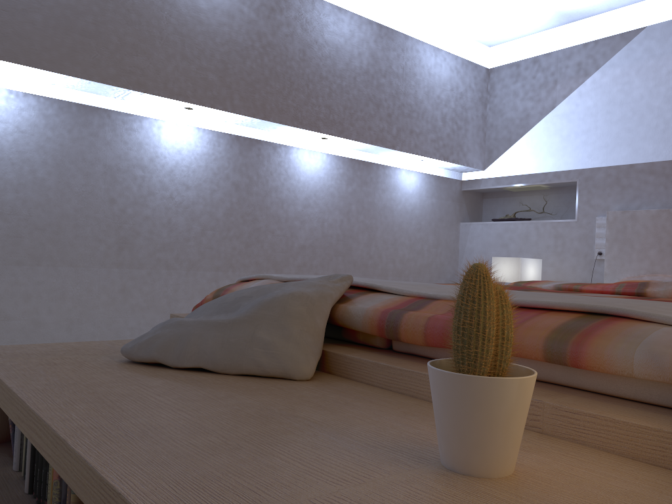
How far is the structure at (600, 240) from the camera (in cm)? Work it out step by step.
Edge pixels: (601, 216), (599, 259)
Actual size ≈ 28.8 cm
Size in the image = √((601 - 599)² + (259 - 216)²) = 43 px
Focal length ≈ 580 px
Distance from the camera = focal length × actual size / size in the image = 580 × 28.8 / 43 = 388.5 cm
